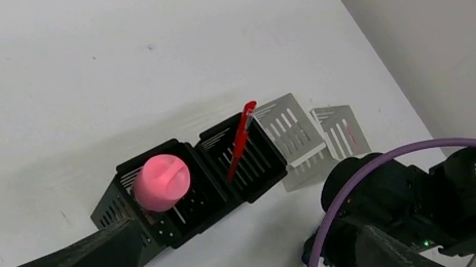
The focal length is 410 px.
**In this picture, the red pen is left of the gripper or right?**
left

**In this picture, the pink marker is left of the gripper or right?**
left

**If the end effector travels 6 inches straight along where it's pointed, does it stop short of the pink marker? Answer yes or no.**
no

